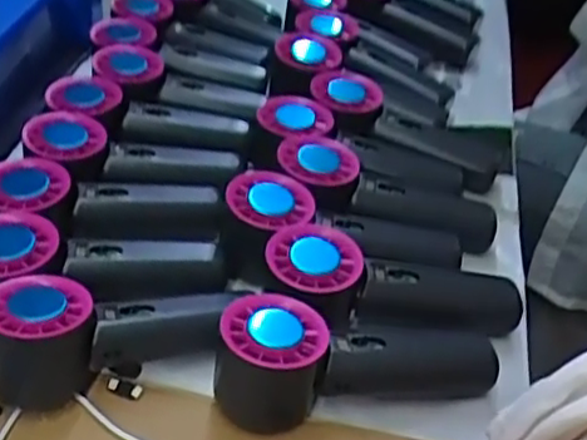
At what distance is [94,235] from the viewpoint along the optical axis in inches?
19.14

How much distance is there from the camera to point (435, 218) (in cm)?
52.7

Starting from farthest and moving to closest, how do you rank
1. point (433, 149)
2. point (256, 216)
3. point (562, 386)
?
point (433, 149) → point (256, 216) → point (562, 386)

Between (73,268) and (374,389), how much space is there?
0.188 metres

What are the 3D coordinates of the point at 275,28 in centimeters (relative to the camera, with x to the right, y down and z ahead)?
(-1.8, -18.4, 73.7)

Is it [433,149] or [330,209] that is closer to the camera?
[330,209]

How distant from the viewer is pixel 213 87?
2.092 feet

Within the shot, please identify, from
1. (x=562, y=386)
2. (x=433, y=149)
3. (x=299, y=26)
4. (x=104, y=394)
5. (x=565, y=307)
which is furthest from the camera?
(x=565, y=307)

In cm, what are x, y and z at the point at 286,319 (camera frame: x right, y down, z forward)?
(-0.4, 5.3, 40.8)

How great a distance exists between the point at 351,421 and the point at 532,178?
49.2 cm

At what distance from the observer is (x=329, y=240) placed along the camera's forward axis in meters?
0.462

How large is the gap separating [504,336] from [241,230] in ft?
0.573

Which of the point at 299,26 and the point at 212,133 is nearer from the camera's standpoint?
the point at 212,133

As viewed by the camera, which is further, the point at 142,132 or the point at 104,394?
the point at 142,132

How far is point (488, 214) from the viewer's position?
545 millimetres

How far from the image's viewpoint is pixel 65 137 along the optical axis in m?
0.526

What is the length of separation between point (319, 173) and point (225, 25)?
0.301m

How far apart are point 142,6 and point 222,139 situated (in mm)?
202

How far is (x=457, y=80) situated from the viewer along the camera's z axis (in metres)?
0.731

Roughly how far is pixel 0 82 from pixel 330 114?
0.946ft

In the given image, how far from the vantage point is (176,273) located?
47.7 cm

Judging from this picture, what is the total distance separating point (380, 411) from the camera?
0.431m

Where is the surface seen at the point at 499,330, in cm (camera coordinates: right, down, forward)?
(12.7, 6.8, 47.9)
